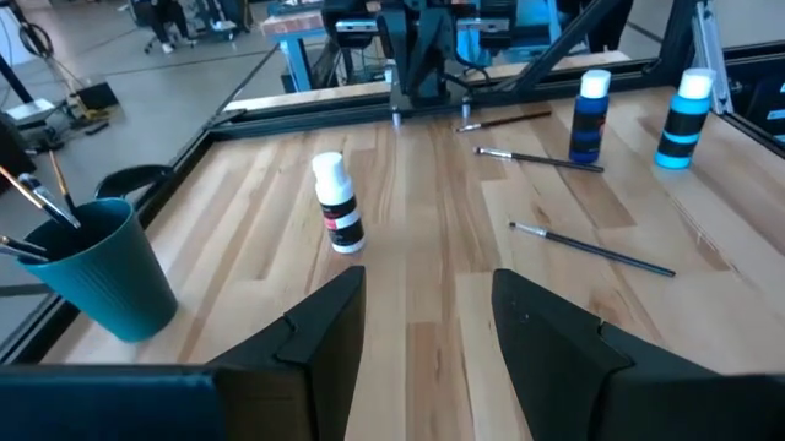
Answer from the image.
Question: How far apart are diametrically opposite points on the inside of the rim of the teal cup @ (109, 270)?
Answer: approximately 0.07 m

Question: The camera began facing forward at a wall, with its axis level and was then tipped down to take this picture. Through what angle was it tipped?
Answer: approximately 38 degrees

